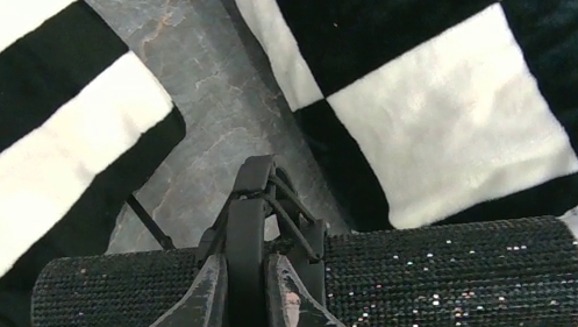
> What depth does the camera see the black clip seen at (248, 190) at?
about 152 millimetres
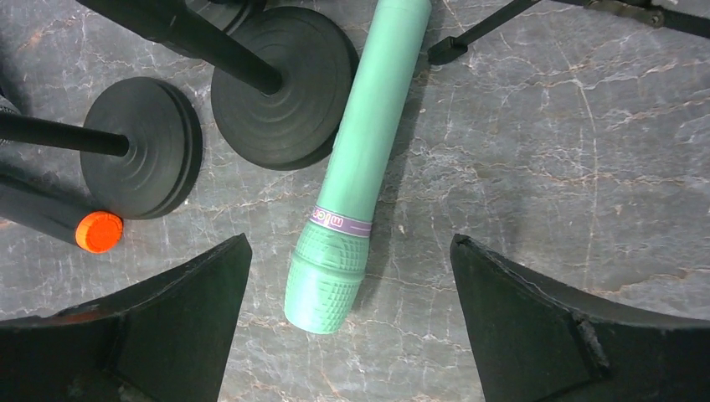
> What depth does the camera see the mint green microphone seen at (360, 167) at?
about 203 millimetres
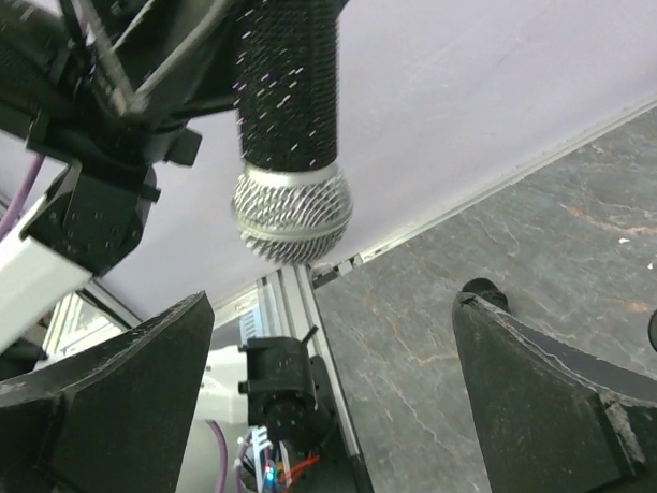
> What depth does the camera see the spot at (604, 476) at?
about 65 millimetres
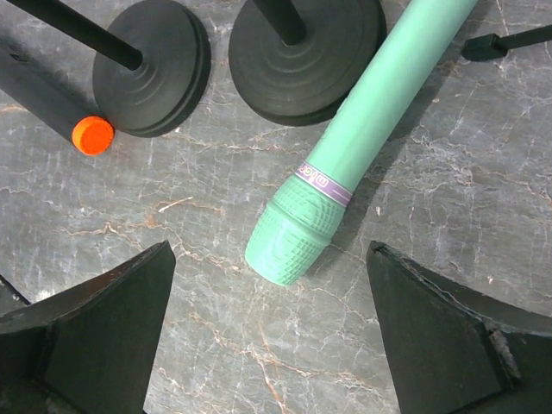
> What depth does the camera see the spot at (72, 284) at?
about 332 millimetres
